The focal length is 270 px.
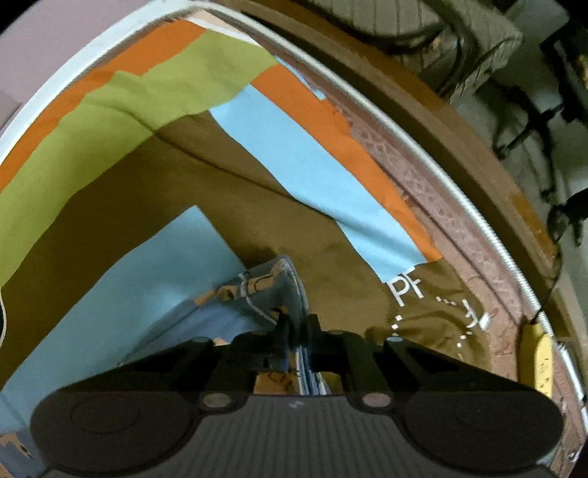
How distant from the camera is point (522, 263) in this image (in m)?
0.270

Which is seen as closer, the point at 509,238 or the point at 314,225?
the point at 314,225

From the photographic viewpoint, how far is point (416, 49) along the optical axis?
22.7 cm

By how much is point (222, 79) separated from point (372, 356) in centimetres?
21.7

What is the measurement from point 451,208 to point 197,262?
26.3 cm

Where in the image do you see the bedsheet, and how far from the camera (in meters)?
(146, 110), 0.173 meters

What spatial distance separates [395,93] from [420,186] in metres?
0.102

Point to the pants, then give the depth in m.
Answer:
(272, 290), 0.169 m

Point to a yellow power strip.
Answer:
(542,360)

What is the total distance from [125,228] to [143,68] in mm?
140

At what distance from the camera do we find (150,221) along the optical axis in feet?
0.570

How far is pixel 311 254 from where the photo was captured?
20.1 centimetres

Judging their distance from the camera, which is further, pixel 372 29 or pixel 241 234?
pixel 372 29

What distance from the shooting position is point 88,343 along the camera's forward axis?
0.154m

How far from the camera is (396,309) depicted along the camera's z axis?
0.210 metres

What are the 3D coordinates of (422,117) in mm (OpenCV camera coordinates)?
(132, -143, 240)

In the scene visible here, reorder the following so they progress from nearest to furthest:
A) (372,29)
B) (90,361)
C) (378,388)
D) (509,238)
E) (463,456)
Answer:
(463,456), (378,388), (90,361), (372,29), (509,238)

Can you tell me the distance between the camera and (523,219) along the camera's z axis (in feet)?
0.799

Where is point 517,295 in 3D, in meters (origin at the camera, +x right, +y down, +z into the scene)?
(0.289, 0.053, 0.272)

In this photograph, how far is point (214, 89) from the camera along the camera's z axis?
0.593 ft
